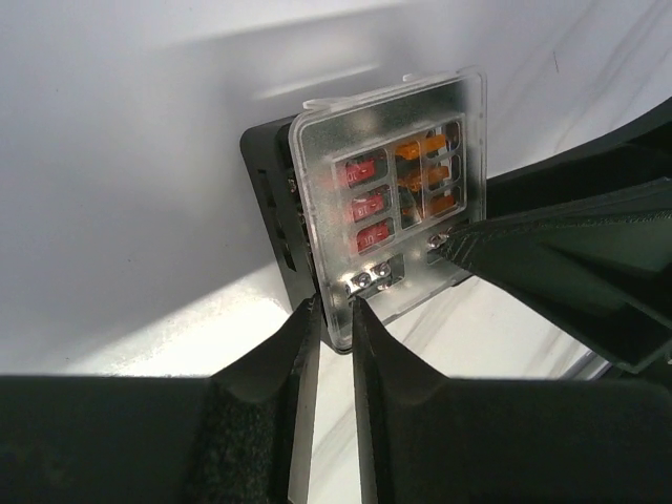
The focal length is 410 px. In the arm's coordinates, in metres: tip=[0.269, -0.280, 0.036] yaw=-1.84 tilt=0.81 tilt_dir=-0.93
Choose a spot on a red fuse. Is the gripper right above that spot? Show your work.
Red fuse: at (372, 235)
Where the gripper would land: (325, 300)
Offset right in the picture ~ 0.010 m
Offset up in the picture ~ 0.025 m
Picture right, in the arm's axes = (cos(yaw), sin(yaw)) = (cos(-1.84), sin(-1.84)) = (-0.266, -0.964)
Picture up, in the arm's axes = (-sin(yaw), cos(yaw)) = (0.964, -0.266)
Move = offset right * picture right + offset up * picture up = 0.010 * (-0.266, -0.964) + 0.025 * (0.964, -0.266) = (0.021, -0.016) m
Target = tip + move = (0.269, -0.280) + (0.021, -0.016) = (0.290, -0.296) m
Distance to move = sqrt(0.021**2 + (-0.016)**2) = 0.026 m
Lined up (within 0.02 m)? 0.026 >= 0.02, so no
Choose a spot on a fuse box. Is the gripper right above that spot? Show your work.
Fuse box: at (364, 179)
Where the gripper would land: (325, 300)
Offset right in the picture ~ 0.005 m
Offset up in the picture ~ 0.045 m
Picture right, in the arm's axes = (cos(yaw), sin(yaw)) = (cos(-1.84), sin(-1.84)) = (-0.266, -0.964)
Picture up, in the arm's axes = (-sin(yaw), cos(yaw)) = (0.964, -0.266)
Move = offset right * picture right + offset up * picture up = 0.005 * (-0.266, -0.964) + 0.045 * (0.964, -0.266) = (0.042, -0.017) m
Target = tip + move = (0.269, -0.280) + (0.042, -0.017) = (0.311, -0.297) m
Distance to move = sqrt(0.042**2 + (-0.017)**2) = 0.045 m
Lined up (within 0.02 m)? 0.045 >= 0.02, so no
